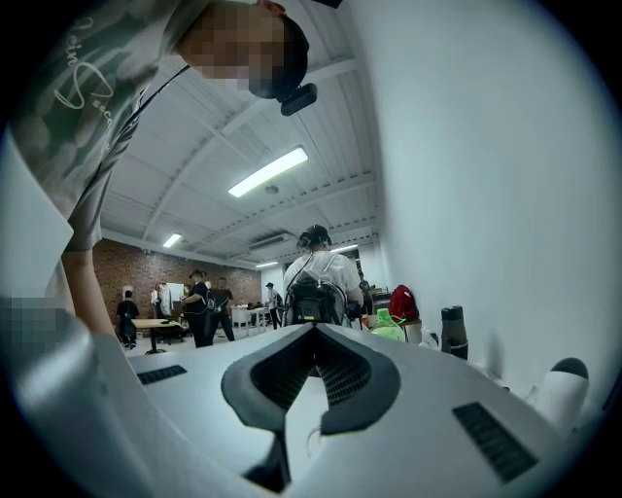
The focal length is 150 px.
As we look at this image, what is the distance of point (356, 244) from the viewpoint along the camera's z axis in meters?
4.44

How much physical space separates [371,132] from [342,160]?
0.60 m

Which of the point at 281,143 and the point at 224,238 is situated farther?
the point at 224,238

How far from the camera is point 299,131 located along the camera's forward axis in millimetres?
1476

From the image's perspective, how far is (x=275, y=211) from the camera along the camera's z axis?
112.30 inches

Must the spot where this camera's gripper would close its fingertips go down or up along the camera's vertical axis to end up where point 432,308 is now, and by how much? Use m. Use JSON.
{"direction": "down", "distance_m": 0.364}

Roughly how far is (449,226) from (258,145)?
2.06 metres

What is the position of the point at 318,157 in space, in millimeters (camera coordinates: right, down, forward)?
(53, -1315, 1872)

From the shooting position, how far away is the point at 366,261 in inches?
165.69

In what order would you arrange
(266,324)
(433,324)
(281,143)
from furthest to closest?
(266,324) → (281,143) → (433,324)

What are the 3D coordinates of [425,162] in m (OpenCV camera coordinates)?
(0.568, -0.449, 0.584)

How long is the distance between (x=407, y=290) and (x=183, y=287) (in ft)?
16.69

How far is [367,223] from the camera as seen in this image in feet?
12.51

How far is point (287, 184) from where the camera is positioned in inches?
92.02

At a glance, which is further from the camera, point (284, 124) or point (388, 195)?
point (388, 195)

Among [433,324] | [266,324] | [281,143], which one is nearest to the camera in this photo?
[433,324]

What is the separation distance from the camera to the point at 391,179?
1.35 metres

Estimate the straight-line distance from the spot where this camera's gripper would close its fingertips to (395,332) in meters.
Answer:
0.31

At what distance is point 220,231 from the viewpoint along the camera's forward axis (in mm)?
3385

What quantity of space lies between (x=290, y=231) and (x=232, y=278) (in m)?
2.58

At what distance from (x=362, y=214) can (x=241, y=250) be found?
3668 mm

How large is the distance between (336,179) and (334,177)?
67 millimetres

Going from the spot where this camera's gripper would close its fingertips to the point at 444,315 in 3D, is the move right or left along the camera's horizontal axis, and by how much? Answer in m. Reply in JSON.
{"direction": "right", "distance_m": 0.404}

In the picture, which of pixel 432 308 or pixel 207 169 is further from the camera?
pixel 207 169

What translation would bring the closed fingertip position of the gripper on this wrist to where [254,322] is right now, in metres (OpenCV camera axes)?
(-1.975, 2.318, 4.248)

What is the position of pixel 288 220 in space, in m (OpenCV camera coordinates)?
(-0.624, -0.711, 3.412)

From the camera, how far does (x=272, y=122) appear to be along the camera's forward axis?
130.0cm
